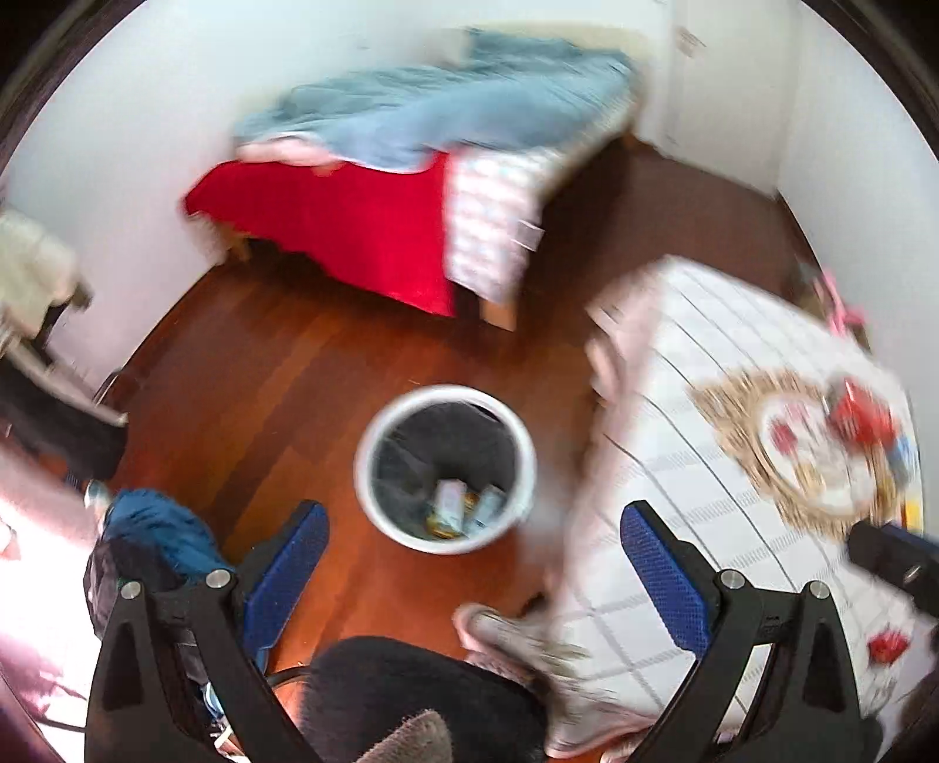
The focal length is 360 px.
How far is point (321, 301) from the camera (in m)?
1.10
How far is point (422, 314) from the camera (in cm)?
101.8
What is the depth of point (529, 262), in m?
1.12
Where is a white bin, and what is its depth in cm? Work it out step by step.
Position in the image: (376, 470)
Opposite edges: (353, 470), (536, 470)
Span in pixels = 536 - 353 = 183 px
Real span ~ 25.4 cm
Depth = focal length * real span / span in pixels = 360 * 25.4 / 183 = 50.0 cm
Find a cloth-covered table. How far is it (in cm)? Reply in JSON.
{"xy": [705, 529], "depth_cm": 24.6}
